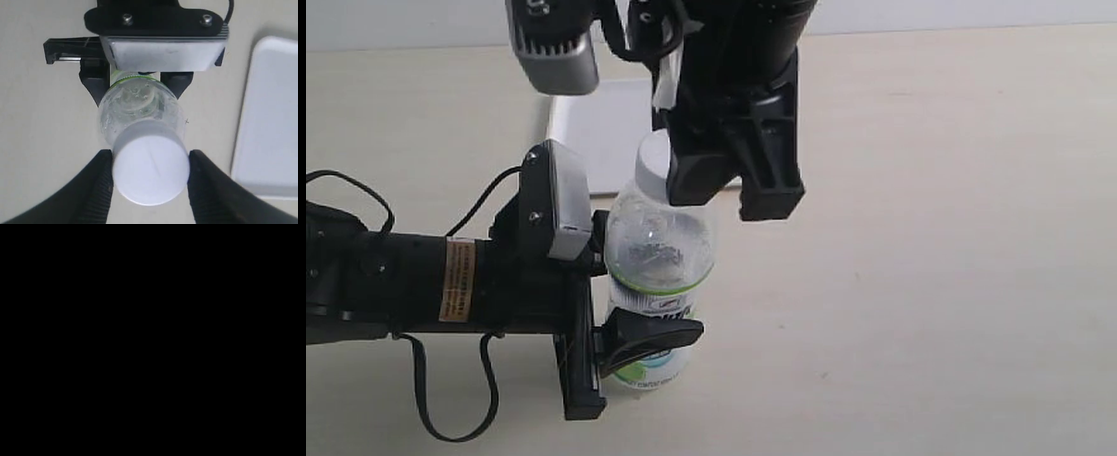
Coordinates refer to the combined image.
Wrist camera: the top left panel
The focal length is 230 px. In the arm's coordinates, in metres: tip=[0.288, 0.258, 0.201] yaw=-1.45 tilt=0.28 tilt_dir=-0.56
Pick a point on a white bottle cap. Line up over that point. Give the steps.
White bottle cap: at (150, 168)
Where the gripper would land: (119, 105)
Offset right in the picture ≈ -0.005 m, ignoring height (the point only appears right of the landing spot because of the viewpoint)
Offset up in the picture ≈ 0.009 m, ignoring height (the point only appears below the landing spot because of the viewpoint)
Picture right, in the arm's axes = (cos(yaw), sin(yaw)) = (cos(-1.45), sin(-1.45)) = (0.121, -0.993)
Picture up, in the arm's axes = (-sin(yaw), cos(yaw)) = (0.993, 0.121)
Move = offset right · picture right + offset up · picture up = -0.005 · (0.121, -0.993) + 0.009 · (0.993, 0.121) = (0.008, 0.006) m
Goal = tip + move = (0.288, 0.258) + (0.008, 0.006) = (0.296, 0.264) m
Distance to move = √(0.008² + 0.006²) = 0.010 m
Lined up already (within 0.02 m)? 0.010 < 0.02, so yes
